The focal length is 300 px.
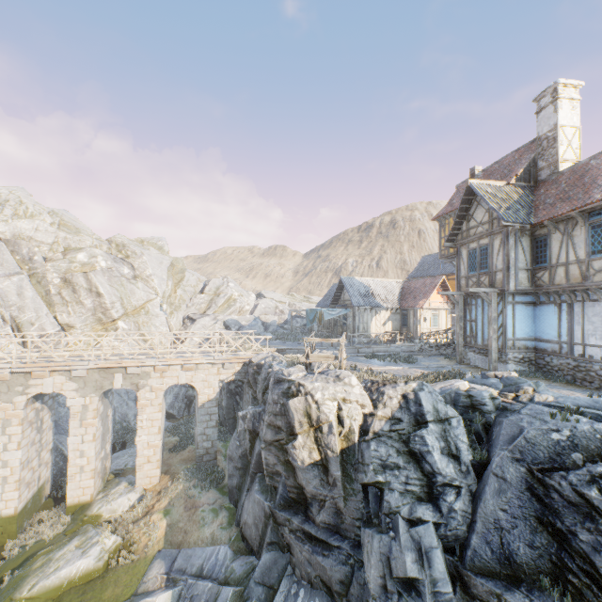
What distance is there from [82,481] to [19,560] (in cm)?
319

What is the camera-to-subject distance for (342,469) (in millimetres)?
9547

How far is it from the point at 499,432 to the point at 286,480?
23.6 feet

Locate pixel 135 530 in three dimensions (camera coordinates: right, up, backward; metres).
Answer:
(-7.20, -10.03, -13.12)

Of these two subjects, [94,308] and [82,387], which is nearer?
[82,387]

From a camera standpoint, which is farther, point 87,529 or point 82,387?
point 82,387

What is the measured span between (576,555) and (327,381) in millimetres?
7103

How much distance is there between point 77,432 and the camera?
15.0 meters

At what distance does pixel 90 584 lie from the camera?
10758 millimetres

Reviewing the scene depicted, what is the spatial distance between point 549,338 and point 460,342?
414 cm

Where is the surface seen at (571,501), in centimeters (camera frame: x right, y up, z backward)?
(609, -452, -678)

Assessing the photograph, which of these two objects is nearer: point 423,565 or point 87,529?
point 423,565

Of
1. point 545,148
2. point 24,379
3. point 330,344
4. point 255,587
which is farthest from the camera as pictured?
point 330,344

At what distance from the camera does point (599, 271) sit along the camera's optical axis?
37.2 ft

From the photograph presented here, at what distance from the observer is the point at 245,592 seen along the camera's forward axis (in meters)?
10.2

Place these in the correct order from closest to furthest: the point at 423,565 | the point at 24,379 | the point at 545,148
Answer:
the point at 423,565 → the point at 24,379 → the point at 545,148

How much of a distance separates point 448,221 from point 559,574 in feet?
64.3

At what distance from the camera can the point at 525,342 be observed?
14.7 m

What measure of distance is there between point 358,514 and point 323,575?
2157 millimetres

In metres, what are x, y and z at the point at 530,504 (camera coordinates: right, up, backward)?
(5.59, -4.95, -7.31)

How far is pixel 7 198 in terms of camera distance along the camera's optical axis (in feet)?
91.9

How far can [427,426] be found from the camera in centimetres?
918

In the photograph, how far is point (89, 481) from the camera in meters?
15.1
